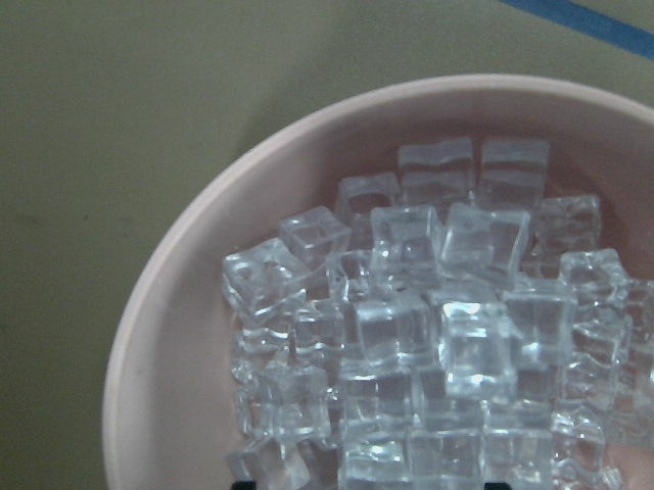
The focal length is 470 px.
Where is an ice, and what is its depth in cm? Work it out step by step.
Location: (484, 244)
Opposite edges: (444, 236), (524, 251)
Span in the image = √((524 − 444)² + (251 − 236)²) = 81 px
Real span ≈ 2.7 cm
Depth = focal length × real span / span in the image = 470 × 2.7 / 81 = 15.7 cm
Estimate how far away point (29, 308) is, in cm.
23.3
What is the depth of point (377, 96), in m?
0.117
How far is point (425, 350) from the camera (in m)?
0.164
